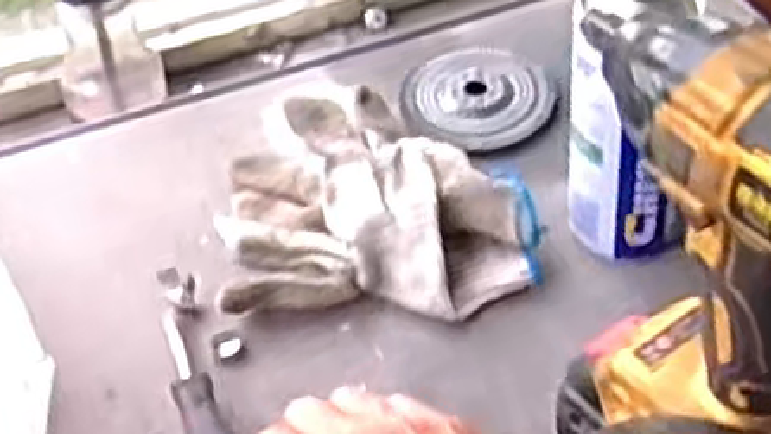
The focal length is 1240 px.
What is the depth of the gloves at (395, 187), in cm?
70.2
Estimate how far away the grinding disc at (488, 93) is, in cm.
78.6
